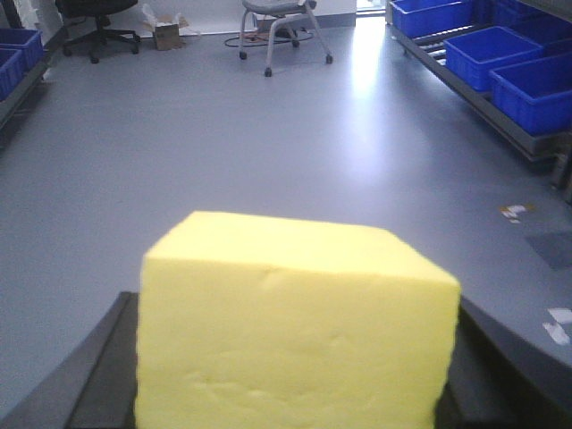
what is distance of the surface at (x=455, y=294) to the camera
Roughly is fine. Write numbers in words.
nine centimetres
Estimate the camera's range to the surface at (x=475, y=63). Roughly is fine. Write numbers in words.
two hundred ten centimetres
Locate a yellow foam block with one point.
(x=295, y=305)
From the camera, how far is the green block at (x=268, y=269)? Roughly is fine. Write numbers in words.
no green block in this image
